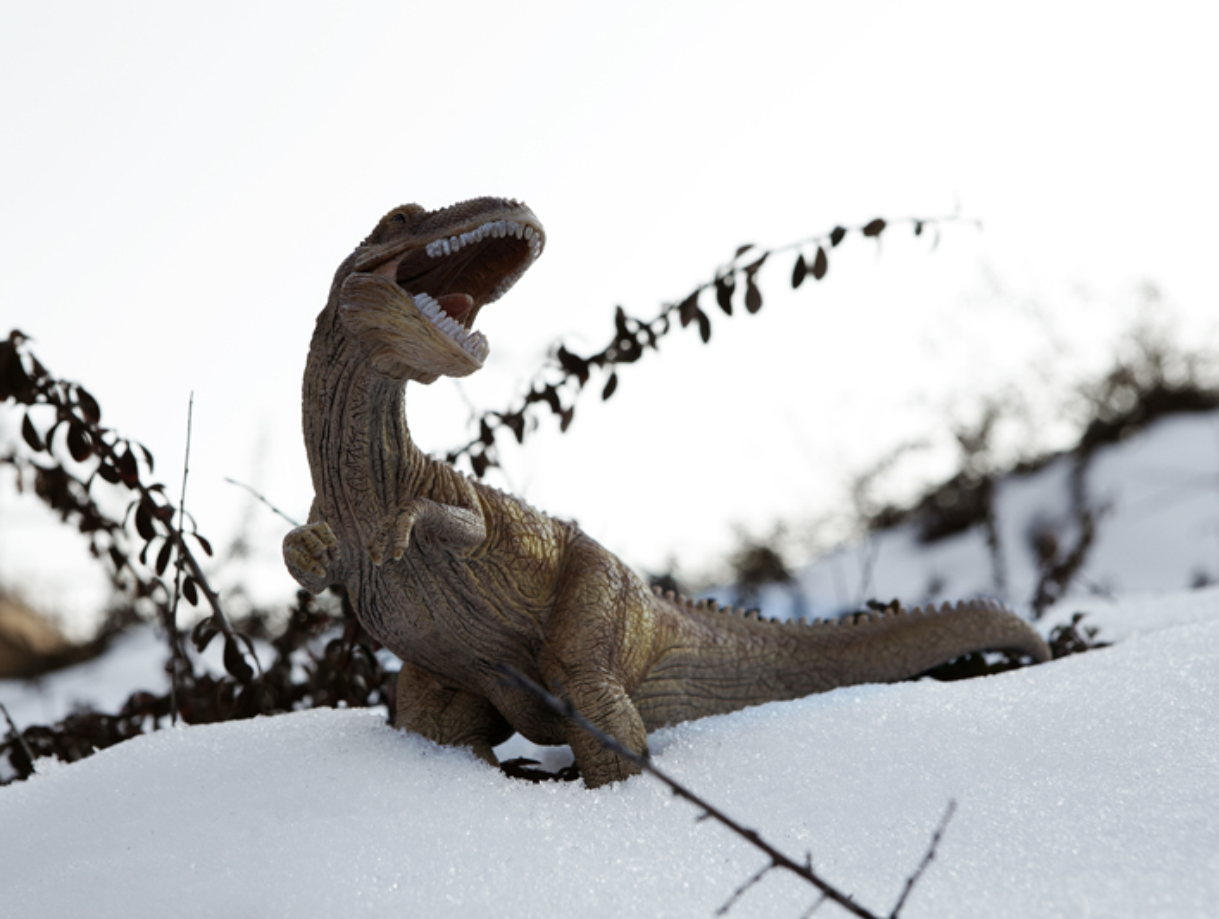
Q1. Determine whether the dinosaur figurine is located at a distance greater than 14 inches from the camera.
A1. Yes.

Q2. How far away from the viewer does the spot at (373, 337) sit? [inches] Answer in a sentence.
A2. From where the picture was taken, the spot at (373, 337) is about 18.8 inches away.

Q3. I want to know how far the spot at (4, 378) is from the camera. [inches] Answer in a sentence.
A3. The z-distance from the camera to the spot at (4, 378) is 21.1 inches.

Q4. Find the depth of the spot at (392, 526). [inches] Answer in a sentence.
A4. The spot at (392, 526) appears at a camera distance of 19.3 inches.

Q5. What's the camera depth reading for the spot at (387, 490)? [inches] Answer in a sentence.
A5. The spot at (387, 490) has a depth from the camera of 19.5 inches.

